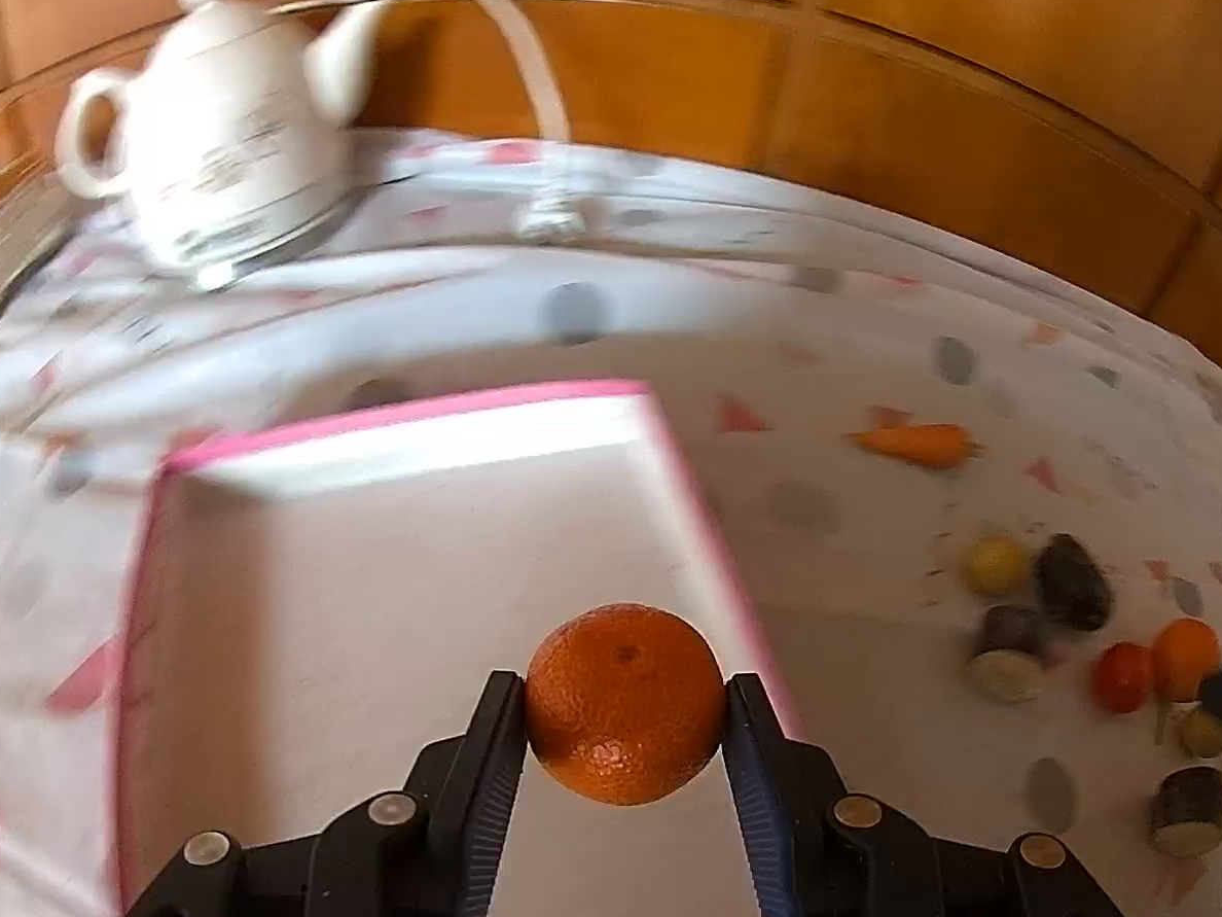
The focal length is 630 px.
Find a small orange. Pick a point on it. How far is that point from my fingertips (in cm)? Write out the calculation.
Where the fingertips would meet: pixel (620, 687), depth ≈ 13.1 cm
Small orange: pixel (623, 690), depth ≈ 10.2 cm
Ahead = object depth − fingertip depth = 10.2 − 13.1 = -2.9 cm
Right of the fingertips ≈ 0.1 cm
Down from the fingertips ≈ -0.7 cm
Straight-line distance = √(ahead² + right² + down²) = √((-2.9)² + 0.1² + (-0.7)²) = 3.0 cm
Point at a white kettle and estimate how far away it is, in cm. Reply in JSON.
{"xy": [235, 114], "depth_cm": 23.9}
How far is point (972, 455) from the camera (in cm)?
28.7
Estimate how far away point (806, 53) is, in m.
0.32
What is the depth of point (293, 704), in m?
0.17
